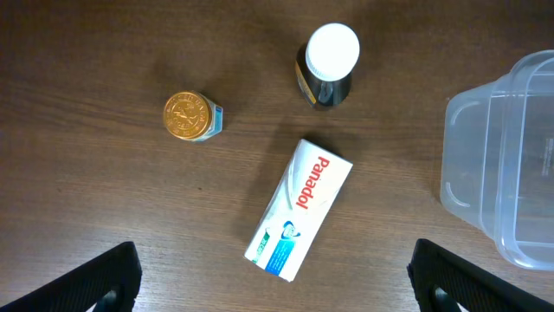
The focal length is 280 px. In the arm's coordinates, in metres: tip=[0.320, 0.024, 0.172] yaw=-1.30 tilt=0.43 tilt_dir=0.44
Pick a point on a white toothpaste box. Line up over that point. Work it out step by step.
White toothpaste box: at (316, 172)
Where the gripper would land: (290, 188)
Error right in the image ≈ 0.023 m
Error up in the image ≈ 0.015 m
Image right, in the arm's axes = (cos(yaw), sin(yaw)) = (cos(-1.30), sin(-1.30)) = (0.267, -0.964)
Image up, in the arm's axes = (-sin(yaw), cos(yaw)) = (0.964, 0.267)
Move = error right × image right + error up × image up = 0.023 × (0.267, -0.964) + 0.015 × (0.964, 0.267) = (0.021, -0.018) m
Goal = tip + move = (0.320, 0.024) + (0.021, -0.018) = (0.341, 0.006) m
Distance to move = √(0.021² + (-0.018)²) = 0.028 m
Lined up to begin with (within 0.02 m)? 0.028 ≥ 0.02, so no
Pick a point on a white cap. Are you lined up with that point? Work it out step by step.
White cap: at (333, 43)
Where the gripper would land: (290, 188)
Error right in the image ≈ 0.027 m
Error up in the image ≈ 0.097 m
Image right, in the arm's axes = (cos(yaw), sin(yaw)) = (cos(-1.30), sin(-1.30)) = (0.267, -0.964)
Image up, in the arm's axes = (-sin(yaw), cos(yaw)) = (0.964, 0.267)
Move = error right × image right + error up × image up = 0.027 × (0.267, -0.964) + 0.097 × (0.964, 0.267) = (0.101, 0.000) m
Goal = tip + move = (0.320, 0.024) + (0.101, 0.000) = (0.421, 0.024) m
Distance to move = √(0.101² + 0.000²) = 0.101 m
Lined up (within 0.02 m)? 0.101 ≥ 0.02, so no
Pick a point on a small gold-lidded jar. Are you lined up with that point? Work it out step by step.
Small gold-lidded jar: at (193, 115)
Where the gripper would land: (290, 188)
Error right in the image ≈ -0.077 m
Error up in the image ≈ 0.062 m
Image right, in the arm's axes = (cos(yaw), sin(yaw)) = (cos(-1.30), sin(-1.30)) = (0.267, -0.964)
Image up, in the arm's axes = (-sin(yaw), cos(yaw)) = (0.964, 0.267)
Move = error right × image right + error up × image up = -0.077 × (0.267, -0.964) + 0.062 × (0.964, 0.267) = (0.039, 0.091) m
Goal = tip + move = (0.320, 0.024) + (0.039, 0.091) = (0.359, 0.115) m
Distance to move = √(0.039² + 0.091²) = 0.099 m
Lined up (within 0.02 m)? 0.099 ≥ 0.02, so no
